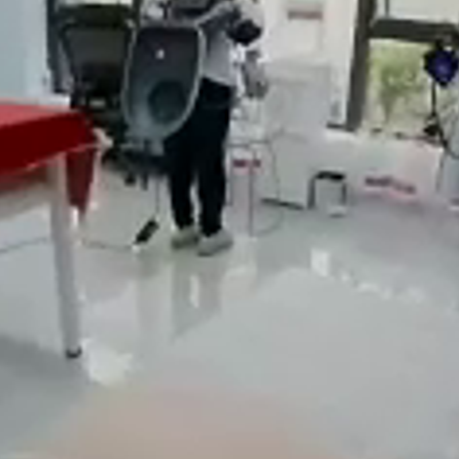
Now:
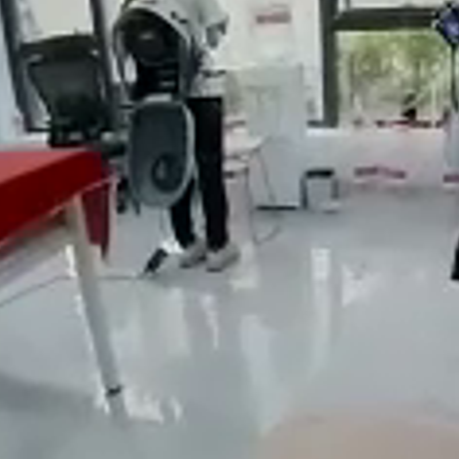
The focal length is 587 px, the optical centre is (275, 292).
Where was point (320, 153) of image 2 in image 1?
[334, 156]
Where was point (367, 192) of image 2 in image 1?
[375, 202]
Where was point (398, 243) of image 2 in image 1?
[399, 257]
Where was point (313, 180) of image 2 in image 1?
[322, 182]
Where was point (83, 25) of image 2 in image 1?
out of view
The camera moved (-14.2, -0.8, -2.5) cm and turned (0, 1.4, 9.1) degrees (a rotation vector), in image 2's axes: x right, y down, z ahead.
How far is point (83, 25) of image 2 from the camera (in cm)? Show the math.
Match in image 1: out of view, so can't triangulate
Estimated depth ≈ 411.5 cm
